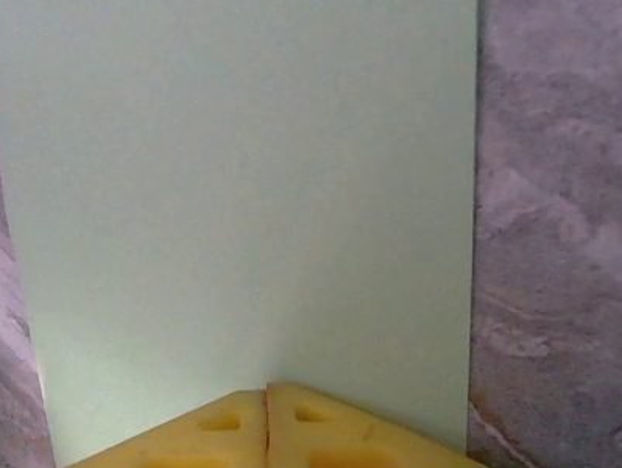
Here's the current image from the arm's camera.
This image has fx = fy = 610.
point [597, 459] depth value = 6.9 centimeters.
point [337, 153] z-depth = 7.8 centimeters.
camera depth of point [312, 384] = 9.1 centimeters.
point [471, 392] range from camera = 7.6 centimeters.
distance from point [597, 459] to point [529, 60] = 4.3 centimeters.
